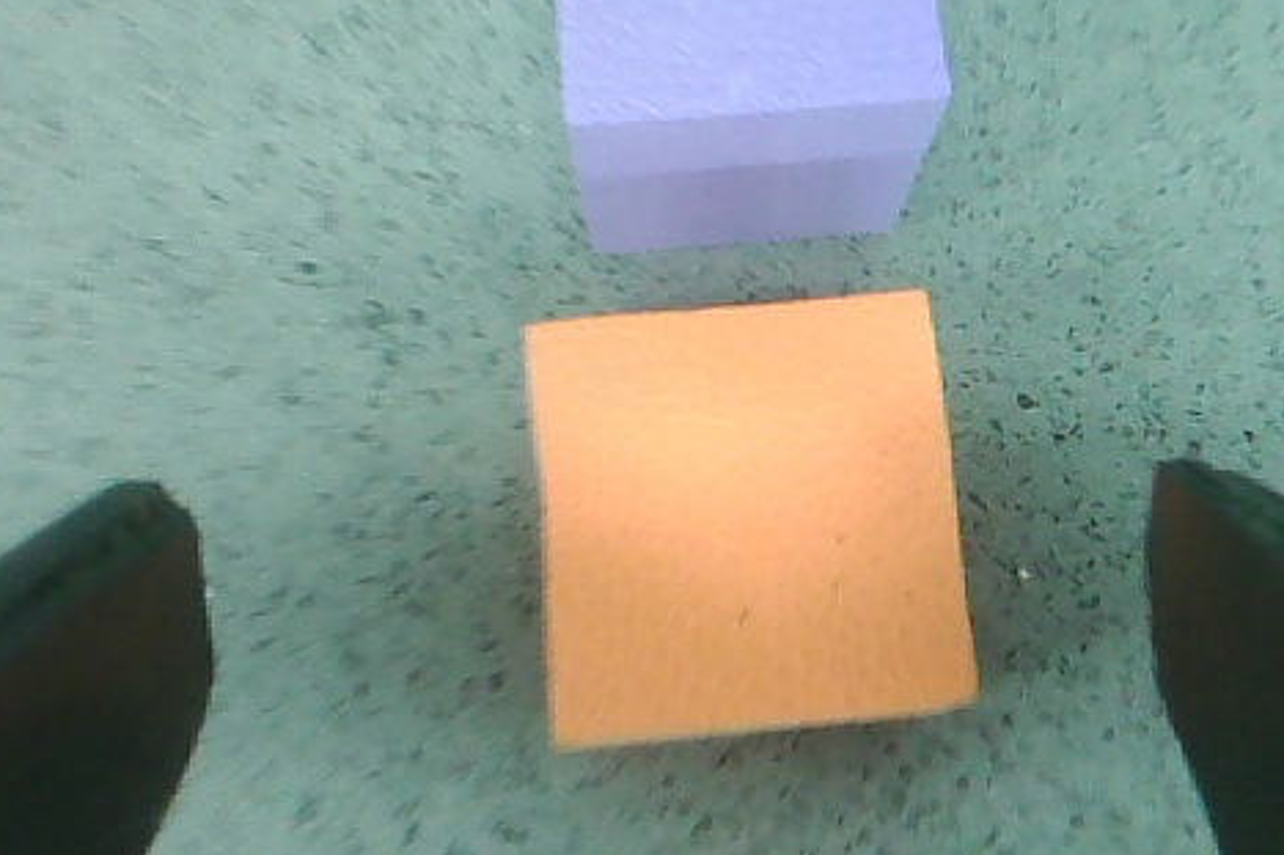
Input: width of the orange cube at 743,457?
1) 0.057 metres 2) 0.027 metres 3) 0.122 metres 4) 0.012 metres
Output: 1
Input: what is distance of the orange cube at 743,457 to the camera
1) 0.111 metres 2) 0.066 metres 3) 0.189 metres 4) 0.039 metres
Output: 3
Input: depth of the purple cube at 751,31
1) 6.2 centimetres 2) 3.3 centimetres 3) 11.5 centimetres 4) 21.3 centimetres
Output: 4
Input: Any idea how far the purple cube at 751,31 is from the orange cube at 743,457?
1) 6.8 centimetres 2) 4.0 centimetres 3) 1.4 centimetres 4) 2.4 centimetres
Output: 1
